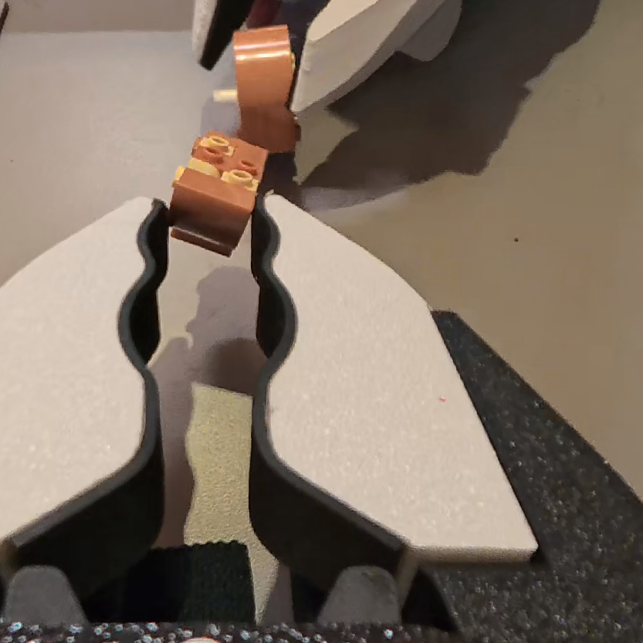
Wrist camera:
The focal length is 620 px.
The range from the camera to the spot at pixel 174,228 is 127 mm.
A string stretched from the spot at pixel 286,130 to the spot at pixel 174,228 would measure 72 mm.
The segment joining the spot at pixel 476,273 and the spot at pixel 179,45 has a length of 138 mm.
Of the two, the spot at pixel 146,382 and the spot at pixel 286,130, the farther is the spot at pixel 286,130.
